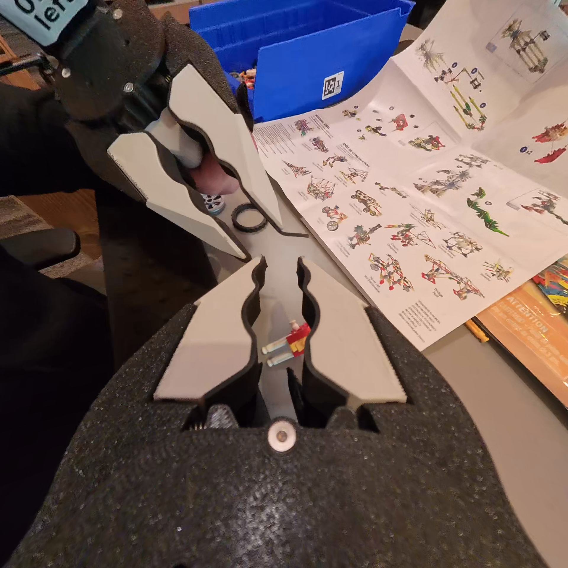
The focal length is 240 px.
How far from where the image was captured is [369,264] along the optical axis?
24.3 cm

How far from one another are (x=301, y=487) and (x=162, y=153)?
0.540ft

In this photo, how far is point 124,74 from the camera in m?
0.132

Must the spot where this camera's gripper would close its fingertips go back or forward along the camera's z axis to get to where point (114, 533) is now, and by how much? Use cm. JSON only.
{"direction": "back", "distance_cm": 11.4}

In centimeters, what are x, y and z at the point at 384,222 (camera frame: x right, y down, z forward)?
(11.2, -6.9, 26.5)

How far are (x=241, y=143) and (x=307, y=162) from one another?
232 millimetres

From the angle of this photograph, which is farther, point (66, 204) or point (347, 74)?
point (66, 204)

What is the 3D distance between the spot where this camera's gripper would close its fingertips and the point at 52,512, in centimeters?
13.0

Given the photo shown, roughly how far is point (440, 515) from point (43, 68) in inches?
28.10

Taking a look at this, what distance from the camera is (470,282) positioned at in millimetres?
222

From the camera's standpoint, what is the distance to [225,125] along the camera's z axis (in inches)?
5.03

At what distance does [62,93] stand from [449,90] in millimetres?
473

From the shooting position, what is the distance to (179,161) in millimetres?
173

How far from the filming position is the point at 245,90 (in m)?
0.353

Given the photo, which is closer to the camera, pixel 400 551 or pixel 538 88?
pixel 400 551

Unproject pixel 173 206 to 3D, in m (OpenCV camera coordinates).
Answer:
(-0.061, -0.043, 0.132)

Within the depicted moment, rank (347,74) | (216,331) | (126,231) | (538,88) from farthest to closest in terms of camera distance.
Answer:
(347,74) → (538,88) → (126,231) → (216,331)

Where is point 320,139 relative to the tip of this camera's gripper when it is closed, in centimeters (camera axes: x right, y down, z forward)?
(5.5, -20.6, 21.2)

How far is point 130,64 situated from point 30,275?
20.5cm

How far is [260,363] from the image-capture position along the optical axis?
0.203 metres

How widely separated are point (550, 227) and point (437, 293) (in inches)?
5.77

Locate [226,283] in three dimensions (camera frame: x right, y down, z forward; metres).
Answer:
(-0.026, 0.000, 0.108)

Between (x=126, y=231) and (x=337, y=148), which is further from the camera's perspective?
(x=337, y=148)

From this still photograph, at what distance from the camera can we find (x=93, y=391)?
0.192 m

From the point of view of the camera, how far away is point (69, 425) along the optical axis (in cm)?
17.2

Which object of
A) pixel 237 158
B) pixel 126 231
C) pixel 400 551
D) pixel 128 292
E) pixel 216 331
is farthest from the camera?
pixel 126 231

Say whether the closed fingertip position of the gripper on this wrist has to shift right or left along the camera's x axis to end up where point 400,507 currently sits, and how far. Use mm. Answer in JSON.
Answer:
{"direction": "right", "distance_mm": 20}
